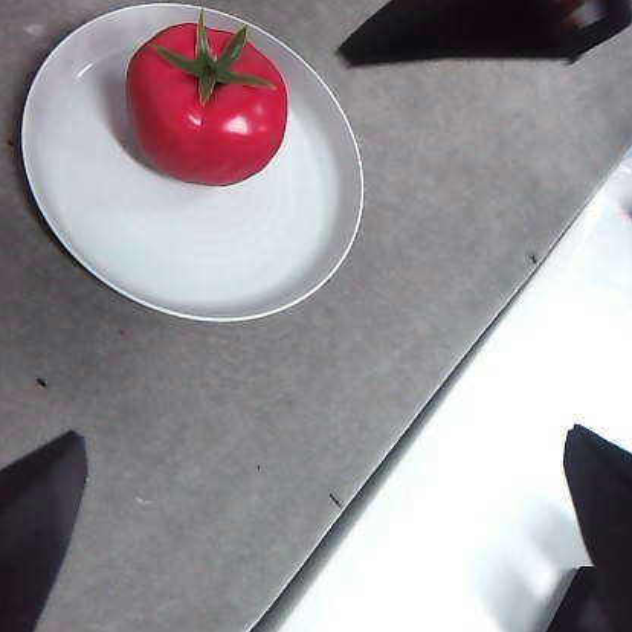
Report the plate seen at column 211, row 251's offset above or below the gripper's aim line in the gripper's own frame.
Down 0.047 metres

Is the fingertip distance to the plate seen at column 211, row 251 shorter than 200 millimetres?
No

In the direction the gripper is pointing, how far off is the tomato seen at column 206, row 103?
0.244 metres

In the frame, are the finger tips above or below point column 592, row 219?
Below

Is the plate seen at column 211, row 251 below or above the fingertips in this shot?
Above

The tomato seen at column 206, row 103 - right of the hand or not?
No

